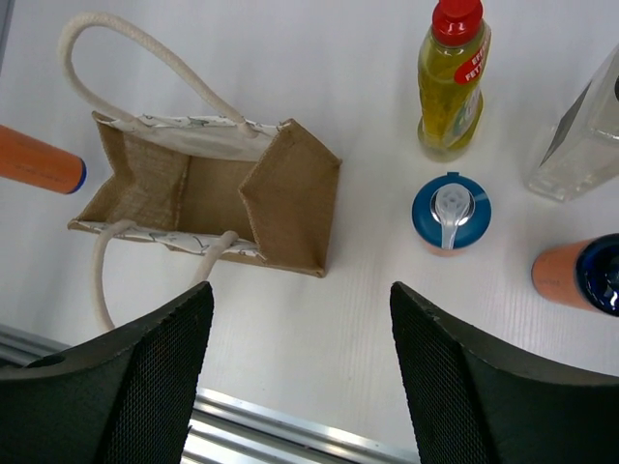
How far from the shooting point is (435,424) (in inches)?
3.79

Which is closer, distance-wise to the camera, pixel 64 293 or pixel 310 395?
pixel 310 395

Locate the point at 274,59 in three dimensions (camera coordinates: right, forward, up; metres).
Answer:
(-0.046, 0.493, 0.230)

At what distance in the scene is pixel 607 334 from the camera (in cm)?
35.0

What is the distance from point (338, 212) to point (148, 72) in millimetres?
367

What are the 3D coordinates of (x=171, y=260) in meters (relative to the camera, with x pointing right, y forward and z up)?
(-0.186, 0.511, -0.034)

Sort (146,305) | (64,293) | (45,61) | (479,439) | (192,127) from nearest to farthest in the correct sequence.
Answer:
1. (479,439)
2. (192,127)
3. (146,305)
4. (64,293)
5. (45,61)

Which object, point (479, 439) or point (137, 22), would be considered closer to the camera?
point (479, 439)

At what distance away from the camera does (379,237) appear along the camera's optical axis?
1.401 ft

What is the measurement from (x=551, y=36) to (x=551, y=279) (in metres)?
0.264

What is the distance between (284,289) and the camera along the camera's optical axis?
455 mm

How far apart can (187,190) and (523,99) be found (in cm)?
41.2

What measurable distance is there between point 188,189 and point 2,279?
0.380 meters

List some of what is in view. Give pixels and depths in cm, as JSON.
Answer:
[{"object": "desk", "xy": [358, 330], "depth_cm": 42.3}, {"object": "canvas bag", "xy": [290, 202], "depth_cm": 38.0}, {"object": "whitish bottle", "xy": [580, 146], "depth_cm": 25.0}, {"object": "yellow bottle", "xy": [450, 82], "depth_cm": 26.9}]

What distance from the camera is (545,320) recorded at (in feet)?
1.205

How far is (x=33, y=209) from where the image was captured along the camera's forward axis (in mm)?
605

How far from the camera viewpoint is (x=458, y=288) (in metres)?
0.395

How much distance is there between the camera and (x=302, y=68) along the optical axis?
479mm
